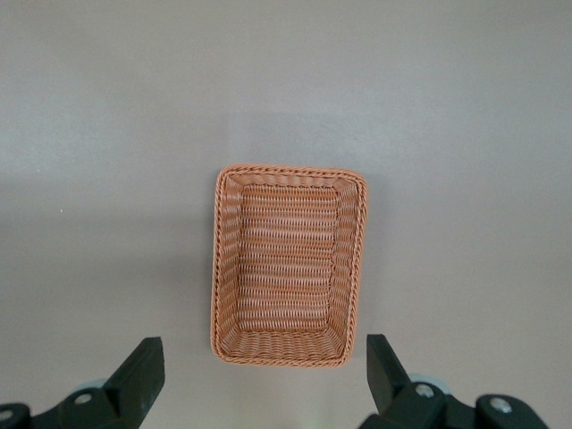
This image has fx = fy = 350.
Weighing the point at x=237, y=409 against the point at x=352, y=33 for camera distance, the nearer is the point at x=352, y=33.
The range from the camera to the point at x=57, y=357 is 645 millimeters.
The point at x=255, y=118 appears at a camera distance of 592 millimeters.
Between the point at x=352, y=33 and the point at x=323, y=372, the distance is 608 millimeters.
From the viewpoint of this photo, the point at x=323, y=372 is 654 millimeters away.
From the viewpoint of this photo, the point at x=104, y=317 is 637 millimeters away.
